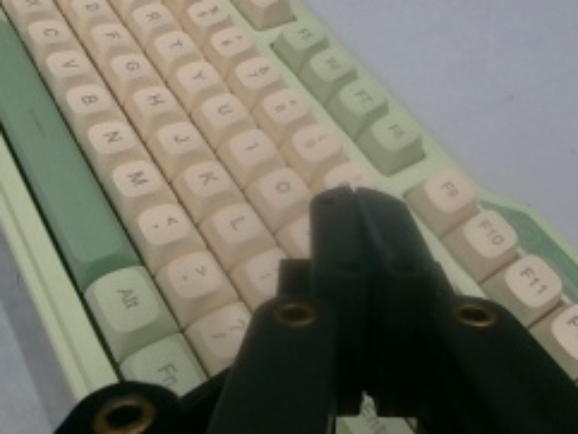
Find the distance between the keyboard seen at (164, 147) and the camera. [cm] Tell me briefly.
Depth: 16.9 cm.

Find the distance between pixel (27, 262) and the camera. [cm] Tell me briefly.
Depth: 15.0 cm.

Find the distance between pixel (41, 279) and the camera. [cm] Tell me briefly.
Depth: 14.7 cm.

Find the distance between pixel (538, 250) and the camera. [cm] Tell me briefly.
Depth: 16.4 cm.

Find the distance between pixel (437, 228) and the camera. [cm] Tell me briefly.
Depth: 16.5 cm.

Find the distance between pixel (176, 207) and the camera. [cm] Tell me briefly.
Depth: 15.7 cm.

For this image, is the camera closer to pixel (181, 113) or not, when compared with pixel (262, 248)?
No.

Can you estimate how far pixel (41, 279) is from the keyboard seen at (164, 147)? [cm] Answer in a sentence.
My estimate is 5.4 cm.

